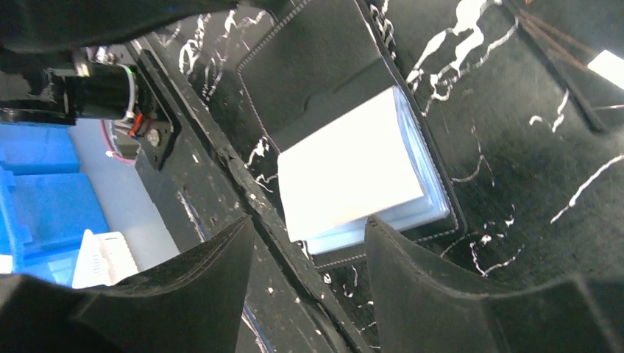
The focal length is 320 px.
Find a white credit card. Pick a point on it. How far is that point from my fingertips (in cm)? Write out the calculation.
Where the fingertips would meet: at (308, 220), depth ≈ 14.9 cm
White credit card: at (347, 174), depth ≈ 17.4 cm
Forward = object depth − fingertip depth = 17.4 − 14.9 = 2.5 cm
Right of the fingertips ≈ 2.1 cm
Down from the fingertips ≈ -2.2 cm
Straight-line distance = √(forward² + right² + down²) = √(2.5² + 2.1² + (-2.2)²) = 3.9 cm
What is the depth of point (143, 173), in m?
0.390
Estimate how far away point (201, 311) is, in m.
0.079
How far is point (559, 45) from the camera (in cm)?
12.7
